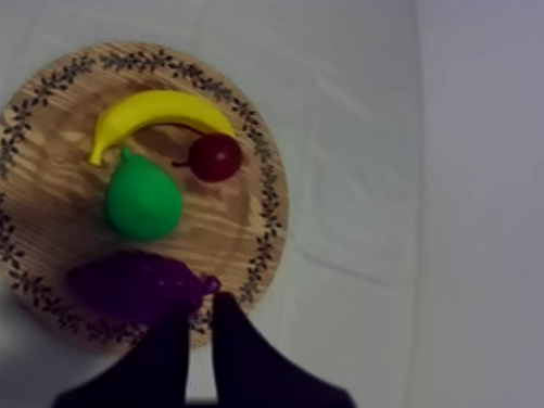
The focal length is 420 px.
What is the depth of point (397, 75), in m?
0.577
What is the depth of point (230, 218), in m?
0.421
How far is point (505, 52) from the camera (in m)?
0.486
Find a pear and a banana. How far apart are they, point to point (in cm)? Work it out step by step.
Pear: pixel (142, 194), depth ≈ 33.7 cm
Banana: pixel (150, 107), depth ≈ 37.1 cm
Offset across the image ≈ 8.0 cm
Depth offset = 37.1 − 33.7 = 3.4 cm
Distance = √(offset across the image² + depth offset²) = √(8.0² + 3.4²) = 8.7 cm
